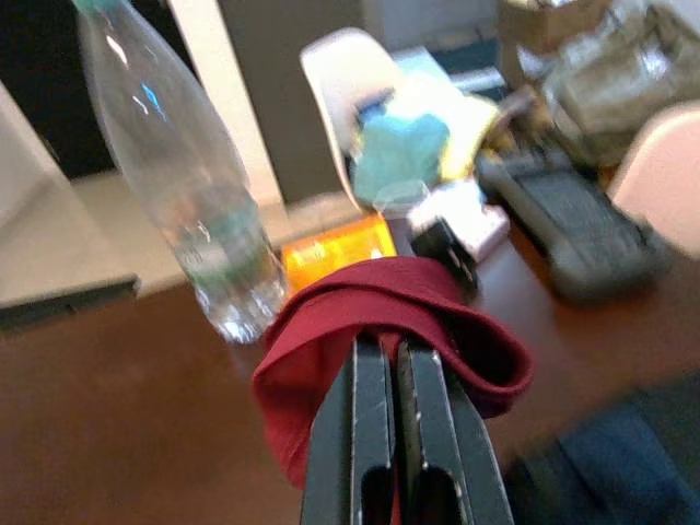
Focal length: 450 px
Measured in 3D, the distance from the red cloth at (394, 312) to the point at (550, 276) is 14 inches.
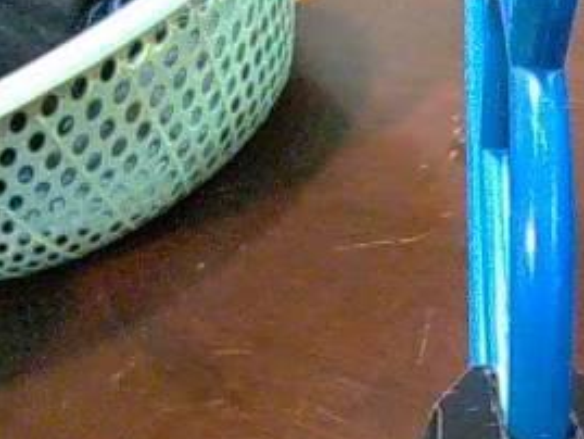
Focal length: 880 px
Measured in 3D, the distance from the blue bar at (535, 201) to the point at (263, 379) is 7 inches.
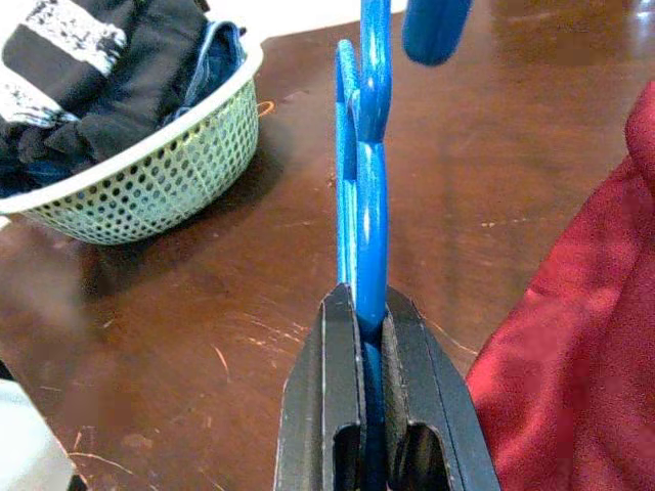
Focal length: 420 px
Measured in 3D, the distance from the point at (525, 315) to the point at (10, 329) is 15 inches.
